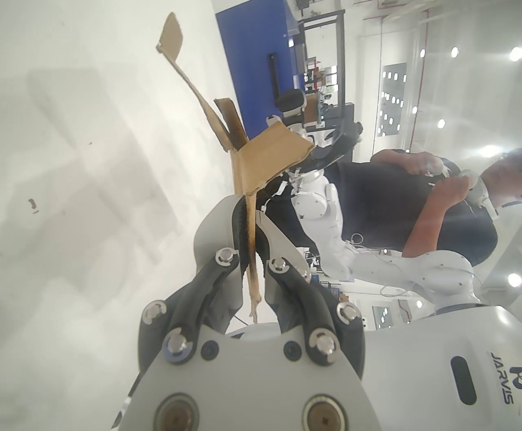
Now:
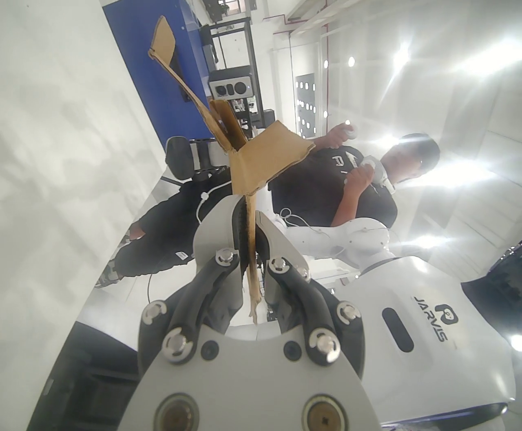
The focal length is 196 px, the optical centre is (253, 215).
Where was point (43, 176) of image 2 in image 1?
[169, 180]
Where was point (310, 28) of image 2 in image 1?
[408, 13]
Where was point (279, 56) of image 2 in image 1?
[367, 43]
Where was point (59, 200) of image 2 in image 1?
[177, 200]
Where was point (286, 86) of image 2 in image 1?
[371, 76]
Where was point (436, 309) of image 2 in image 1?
[511, 370]
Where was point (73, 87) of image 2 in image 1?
[191, 100]
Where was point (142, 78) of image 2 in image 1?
[238, 83]
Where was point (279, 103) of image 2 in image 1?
[360, 94]
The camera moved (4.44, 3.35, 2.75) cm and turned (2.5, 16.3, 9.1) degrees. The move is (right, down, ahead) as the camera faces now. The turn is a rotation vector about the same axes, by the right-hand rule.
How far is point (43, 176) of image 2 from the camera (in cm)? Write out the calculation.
Match in image 1: (169, 180)
Lens distortion: too large to triangulate
Depth by eye ≈ 21.6 cm
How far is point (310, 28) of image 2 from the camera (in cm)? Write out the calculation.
Match in image 1: (408, 13)
Lens distortion: too large to triangulate
Depth by eye ≈ 591.8 cm
